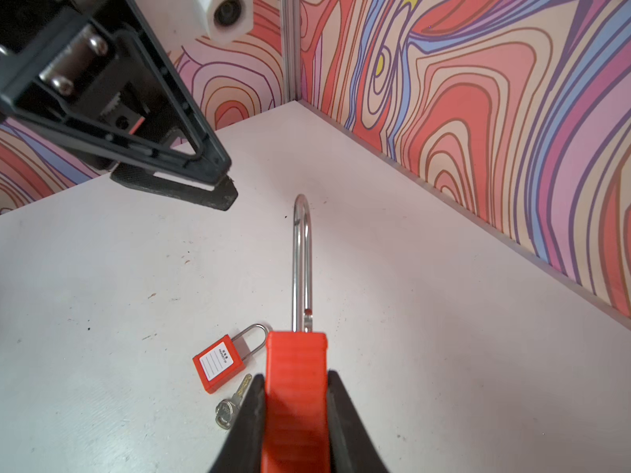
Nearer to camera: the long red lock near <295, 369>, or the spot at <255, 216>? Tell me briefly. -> Closer: the long red lock near <295, 369>
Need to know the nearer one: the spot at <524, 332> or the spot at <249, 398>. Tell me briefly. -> The spot at <249, 398>, it seems.
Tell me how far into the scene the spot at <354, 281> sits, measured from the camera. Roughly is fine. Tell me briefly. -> 38 cm.
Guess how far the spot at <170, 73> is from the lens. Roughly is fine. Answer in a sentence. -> The spot at <170, 73> sits about 12 cm away.
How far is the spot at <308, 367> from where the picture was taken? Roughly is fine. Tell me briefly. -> 8 cm, roughly.
